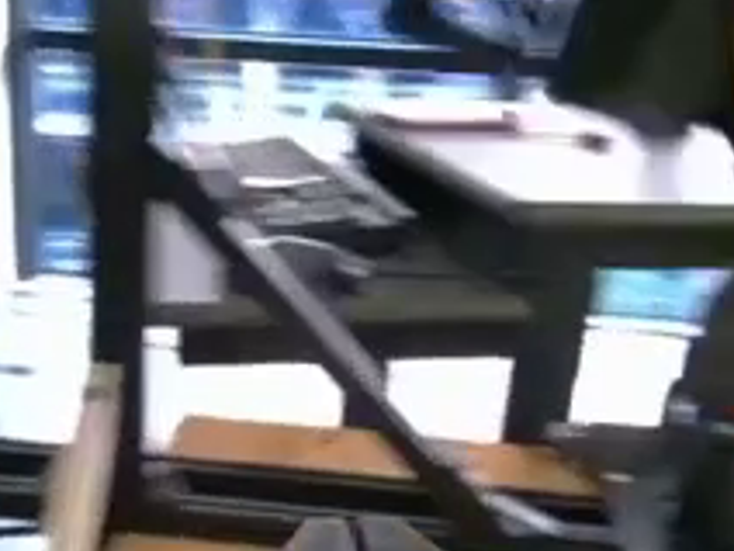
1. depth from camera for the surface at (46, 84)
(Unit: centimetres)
356
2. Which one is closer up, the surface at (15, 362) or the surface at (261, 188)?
surface at (261, 188)
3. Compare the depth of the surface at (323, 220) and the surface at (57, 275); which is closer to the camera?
surface at (323, 220)
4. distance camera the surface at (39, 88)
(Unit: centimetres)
356
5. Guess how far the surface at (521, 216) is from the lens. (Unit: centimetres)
96
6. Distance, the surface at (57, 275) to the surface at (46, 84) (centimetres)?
63
